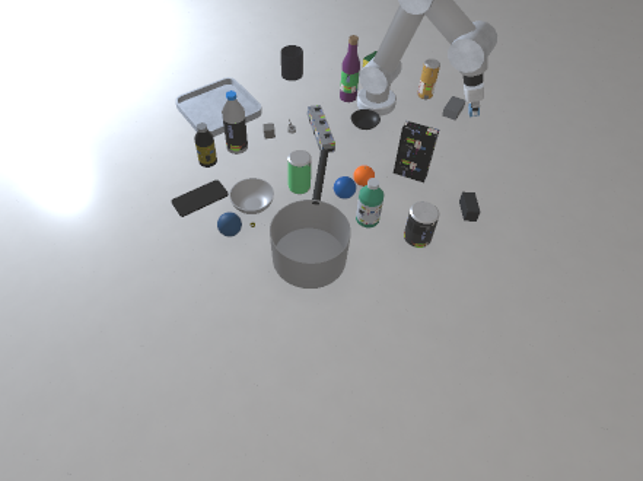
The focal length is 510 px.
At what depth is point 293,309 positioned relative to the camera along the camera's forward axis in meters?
1.252

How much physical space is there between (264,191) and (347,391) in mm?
606

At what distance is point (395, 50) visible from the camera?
1515 mm

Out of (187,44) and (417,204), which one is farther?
(187,44)

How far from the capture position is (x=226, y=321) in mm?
1225

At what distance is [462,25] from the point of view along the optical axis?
1.360 m

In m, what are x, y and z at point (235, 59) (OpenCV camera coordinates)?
(-0.329, -0.697, 1.891)

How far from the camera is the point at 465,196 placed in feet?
4.740

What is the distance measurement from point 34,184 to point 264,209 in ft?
2.344

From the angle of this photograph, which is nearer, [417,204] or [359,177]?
[417,204]

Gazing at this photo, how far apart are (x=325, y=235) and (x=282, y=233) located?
4.71 inches

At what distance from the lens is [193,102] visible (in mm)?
1718

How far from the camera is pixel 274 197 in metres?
1.470

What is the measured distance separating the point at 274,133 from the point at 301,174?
272mm

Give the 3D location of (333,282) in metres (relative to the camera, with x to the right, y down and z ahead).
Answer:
(0.028, 0.103, 1.304)

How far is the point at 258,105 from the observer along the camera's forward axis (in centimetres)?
168.5

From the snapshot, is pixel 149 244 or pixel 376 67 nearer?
pixel 149 244
